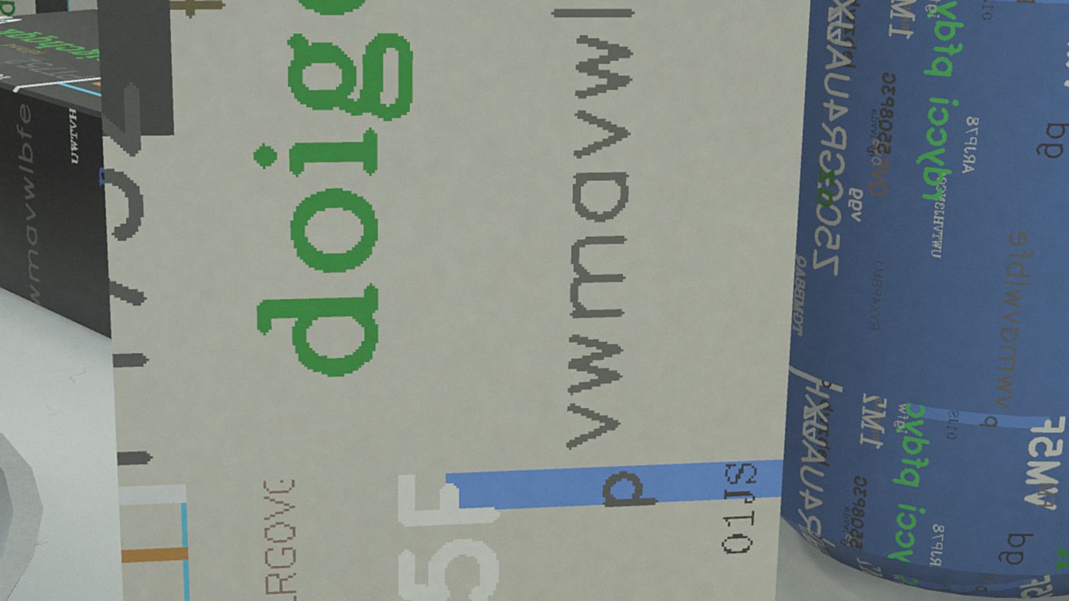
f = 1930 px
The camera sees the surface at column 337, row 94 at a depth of 176 mm.
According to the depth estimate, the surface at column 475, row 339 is 184 mm from the camera.
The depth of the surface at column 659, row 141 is 182 mm.
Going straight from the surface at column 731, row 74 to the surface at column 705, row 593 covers 53 mm.
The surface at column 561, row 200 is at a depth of 182 mm.
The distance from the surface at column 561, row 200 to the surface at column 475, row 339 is 16 mm.
